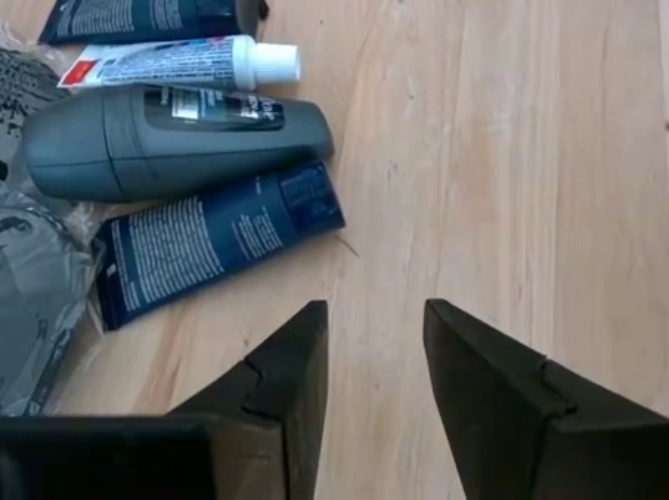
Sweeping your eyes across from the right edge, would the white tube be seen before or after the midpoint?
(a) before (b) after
(b) after

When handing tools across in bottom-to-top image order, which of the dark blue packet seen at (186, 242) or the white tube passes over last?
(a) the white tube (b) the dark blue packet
(a) the white tube

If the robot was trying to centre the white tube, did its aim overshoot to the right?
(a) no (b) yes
(b) yes

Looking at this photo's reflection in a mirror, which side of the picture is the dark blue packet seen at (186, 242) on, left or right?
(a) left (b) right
(b) right

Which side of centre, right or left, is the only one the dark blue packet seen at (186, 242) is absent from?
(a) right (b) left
(a) right

